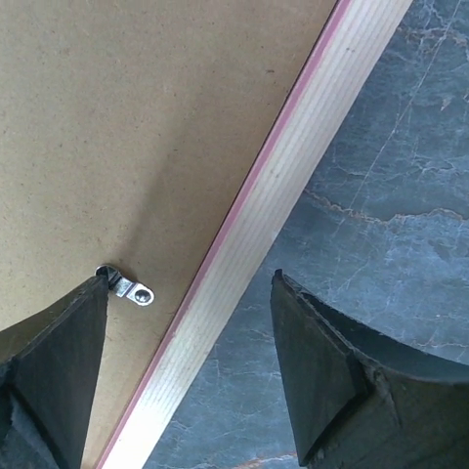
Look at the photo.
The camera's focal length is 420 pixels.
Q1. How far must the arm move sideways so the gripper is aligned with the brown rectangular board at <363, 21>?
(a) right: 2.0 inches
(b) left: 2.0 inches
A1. a

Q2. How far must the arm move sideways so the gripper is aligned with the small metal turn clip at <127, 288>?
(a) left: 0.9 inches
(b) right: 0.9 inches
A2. a

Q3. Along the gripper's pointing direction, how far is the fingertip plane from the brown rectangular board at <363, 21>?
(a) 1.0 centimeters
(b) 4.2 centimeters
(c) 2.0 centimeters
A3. b

